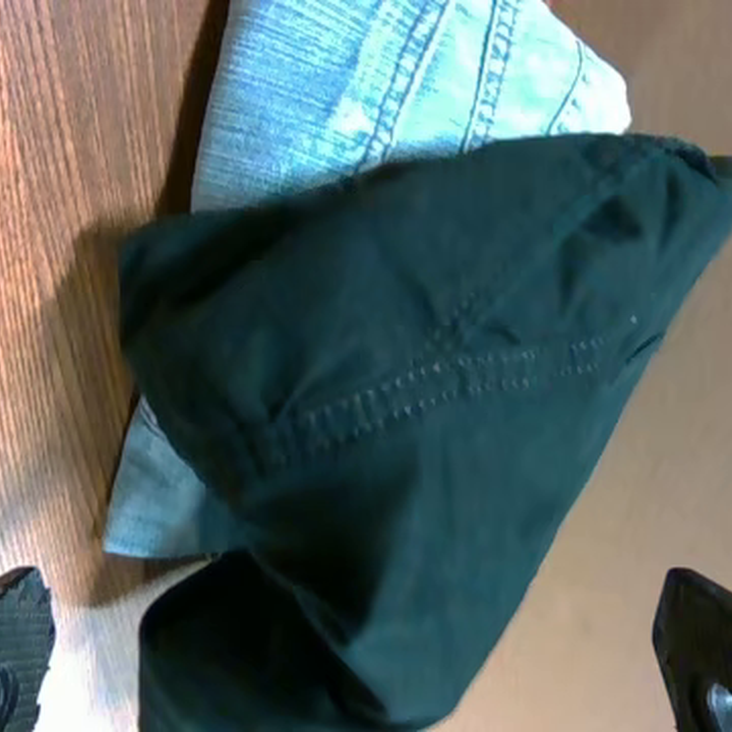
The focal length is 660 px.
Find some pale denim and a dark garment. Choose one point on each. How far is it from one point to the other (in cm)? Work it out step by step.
Pale denim: at (360, 82), depth: about 18.7 cm
Dark garment: at (391, 328), depth: about 16.8 cm
Offset in the image plane: about 7.2 cm
Depth offset = 18.7 - 16.8 = 1.9 cm
Straight-line distance = sqrt(offset in the image plane^2 + depth offset^2) = sqrt(7.2^2 + 1.9^2) = 7.4 cm
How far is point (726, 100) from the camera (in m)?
0.304
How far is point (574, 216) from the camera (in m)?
0.192
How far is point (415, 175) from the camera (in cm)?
17.9
